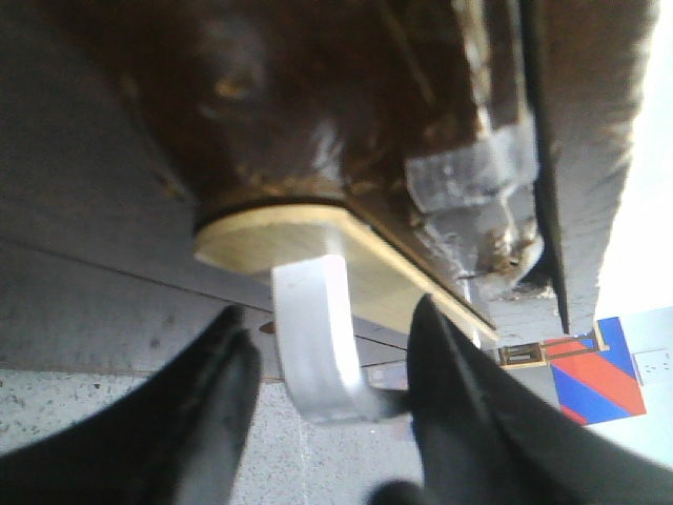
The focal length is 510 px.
**Question:** How far away from the viewer does pixel (x=463, y=388) sit? (in millimeters)
**Answer:** 91

**Question:** Work out how much farther pixel (x=19, y=306) lies from the camera than pixel (x=309, y=311) does. (in millimeters)
**Answer:** 22

**Question:** Pixel (x=614, y=149) to the pale hooked handle @ (x=321, y=337), how far? (in millimeters)
**Answer:** 56

